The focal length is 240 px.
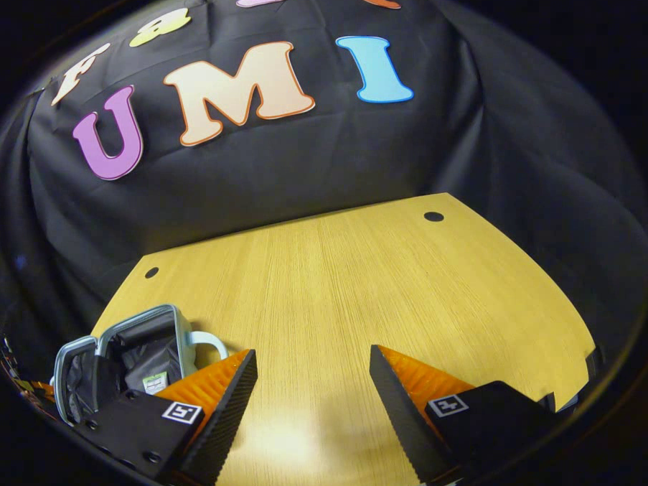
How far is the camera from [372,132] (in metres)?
0.574

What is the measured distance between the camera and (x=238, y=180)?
22.76 inches

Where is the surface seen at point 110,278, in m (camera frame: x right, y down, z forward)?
(-0.843, 0.144, 0.615)

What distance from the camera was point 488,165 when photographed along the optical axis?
688mm

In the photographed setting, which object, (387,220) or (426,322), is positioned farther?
(387,220)

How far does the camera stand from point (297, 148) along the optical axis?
0.565m

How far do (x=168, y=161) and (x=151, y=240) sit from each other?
0.302 meters

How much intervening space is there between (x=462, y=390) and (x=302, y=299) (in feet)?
1.164

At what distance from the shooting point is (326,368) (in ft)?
0.933

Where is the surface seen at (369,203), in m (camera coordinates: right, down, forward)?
(0.141, -0.138, 0.691)

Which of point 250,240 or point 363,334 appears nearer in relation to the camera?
point 363,334

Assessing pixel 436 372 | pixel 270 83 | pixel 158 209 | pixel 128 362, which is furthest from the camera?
pixel 158 209

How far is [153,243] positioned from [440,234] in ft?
2.783

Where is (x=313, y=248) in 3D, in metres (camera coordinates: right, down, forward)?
(-0.024, 0.013, 0.550)

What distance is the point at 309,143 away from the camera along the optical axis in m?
0.565

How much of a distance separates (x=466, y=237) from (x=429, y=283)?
0.671 feet

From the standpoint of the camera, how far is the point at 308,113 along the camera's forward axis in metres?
0.523

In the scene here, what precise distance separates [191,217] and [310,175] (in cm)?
37.5

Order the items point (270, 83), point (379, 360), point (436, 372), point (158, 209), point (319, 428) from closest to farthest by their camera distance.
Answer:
point (436, 372)
point (379, 360)
point (319, 428)
point (270, 83)
point (158, 209)

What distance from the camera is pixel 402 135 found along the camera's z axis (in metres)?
0.590

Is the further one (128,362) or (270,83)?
(270,83)

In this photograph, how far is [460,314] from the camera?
12.57 inches

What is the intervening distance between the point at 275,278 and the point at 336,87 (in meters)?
0.583
